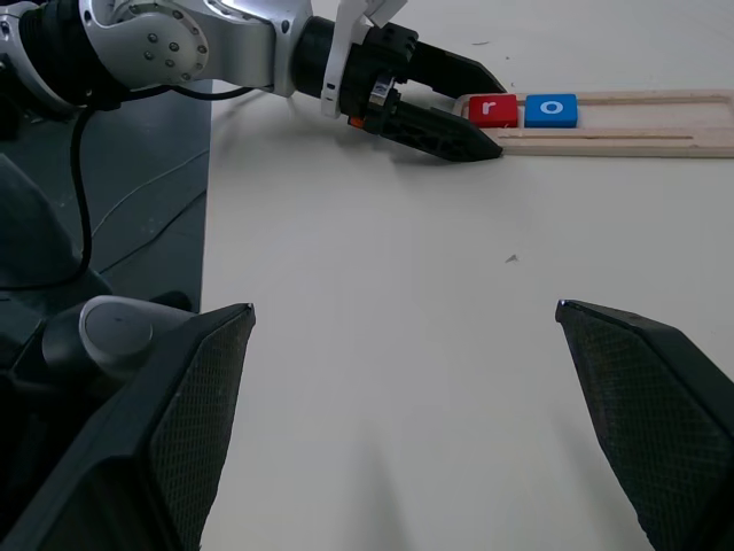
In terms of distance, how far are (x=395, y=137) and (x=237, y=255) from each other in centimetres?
11.5

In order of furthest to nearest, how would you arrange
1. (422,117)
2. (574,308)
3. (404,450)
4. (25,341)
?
(25,341)
(422,117)
(404,450)
(574,308)

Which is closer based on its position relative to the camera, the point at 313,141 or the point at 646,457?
the point at 646,457

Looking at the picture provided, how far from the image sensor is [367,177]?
0.273 metres

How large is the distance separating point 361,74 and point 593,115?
0.460 ft

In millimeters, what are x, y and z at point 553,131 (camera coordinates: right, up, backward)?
(112, 83, -260)

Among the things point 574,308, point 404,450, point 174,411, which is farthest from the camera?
point 404,450

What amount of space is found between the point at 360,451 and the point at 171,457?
0.120 m

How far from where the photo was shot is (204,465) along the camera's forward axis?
0.235ft

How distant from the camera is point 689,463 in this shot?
62mm

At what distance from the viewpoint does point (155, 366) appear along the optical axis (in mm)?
69

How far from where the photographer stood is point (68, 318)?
380mm

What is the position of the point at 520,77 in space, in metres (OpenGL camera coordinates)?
(0.106, 0.131, -0.296)

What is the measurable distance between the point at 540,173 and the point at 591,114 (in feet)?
0.181

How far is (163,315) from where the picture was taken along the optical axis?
0.423m

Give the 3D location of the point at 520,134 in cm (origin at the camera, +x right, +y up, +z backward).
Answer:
(9.3, 8.2, -26.3)

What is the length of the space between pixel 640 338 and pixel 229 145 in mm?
296

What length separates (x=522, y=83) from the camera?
293 millimetres

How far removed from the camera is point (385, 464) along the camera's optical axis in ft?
0.549

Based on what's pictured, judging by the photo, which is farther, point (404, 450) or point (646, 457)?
point (404, 450)

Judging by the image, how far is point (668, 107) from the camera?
258 millimetres

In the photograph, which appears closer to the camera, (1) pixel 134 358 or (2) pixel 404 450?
(2) pixel 404 450

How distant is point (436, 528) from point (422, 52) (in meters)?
0.258
